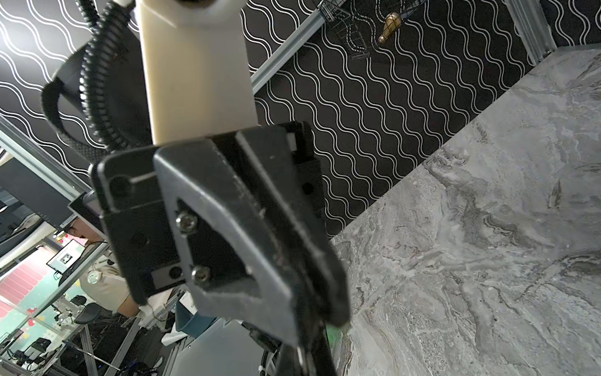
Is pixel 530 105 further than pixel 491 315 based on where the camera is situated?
Yes

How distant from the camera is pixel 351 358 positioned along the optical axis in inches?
17.38

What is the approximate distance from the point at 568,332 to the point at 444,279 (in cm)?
15.0

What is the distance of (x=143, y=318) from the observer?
124.5 cm

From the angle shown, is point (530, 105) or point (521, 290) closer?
point (521, 290)

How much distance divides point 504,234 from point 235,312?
0.452 m

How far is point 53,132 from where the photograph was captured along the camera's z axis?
0.620 meters

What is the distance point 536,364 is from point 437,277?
0.510 ft

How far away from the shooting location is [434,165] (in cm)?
63.0

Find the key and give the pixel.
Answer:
(300,356)

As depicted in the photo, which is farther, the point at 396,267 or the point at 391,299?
the point at 396,267

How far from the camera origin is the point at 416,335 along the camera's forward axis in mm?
394

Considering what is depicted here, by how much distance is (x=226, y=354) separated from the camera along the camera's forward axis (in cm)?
68.4

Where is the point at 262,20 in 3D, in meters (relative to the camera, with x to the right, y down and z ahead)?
(-0.080, -0.330, 0.591)

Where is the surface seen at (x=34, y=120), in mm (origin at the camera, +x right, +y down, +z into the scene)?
(-572, -136, 609)

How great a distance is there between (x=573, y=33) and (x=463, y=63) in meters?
0.207

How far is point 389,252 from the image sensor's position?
1.778 ft

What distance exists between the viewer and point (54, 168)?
0.635 m
